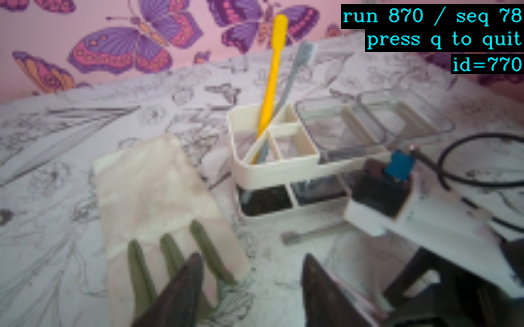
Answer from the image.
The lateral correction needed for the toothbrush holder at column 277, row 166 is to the right.
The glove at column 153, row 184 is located 21.3 cm from the end effector's fingertips.
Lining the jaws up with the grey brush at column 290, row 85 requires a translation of 3.8 cm to the right and 6.7 cm up.
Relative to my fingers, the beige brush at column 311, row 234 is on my right.
